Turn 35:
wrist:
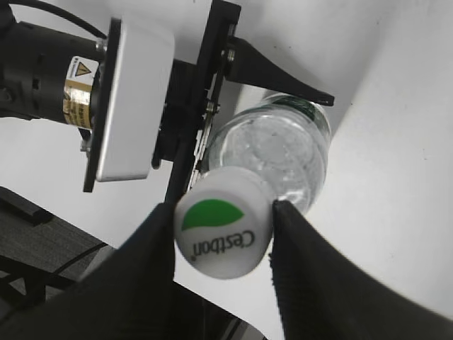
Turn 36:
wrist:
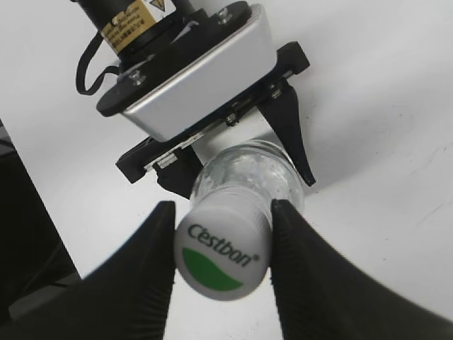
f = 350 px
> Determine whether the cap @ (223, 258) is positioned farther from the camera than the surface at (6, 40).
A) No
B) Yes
A
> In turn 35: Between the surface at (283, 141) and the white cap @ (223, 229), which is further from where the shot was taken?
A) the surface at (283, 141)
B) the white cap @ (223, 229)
A
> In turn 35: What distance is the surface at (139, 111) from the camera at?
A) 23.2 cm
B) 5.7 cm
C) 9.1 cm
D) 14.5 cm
D
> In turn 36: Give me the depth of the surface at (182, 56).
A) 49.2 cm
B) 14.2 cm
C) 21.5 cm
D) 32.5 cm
B
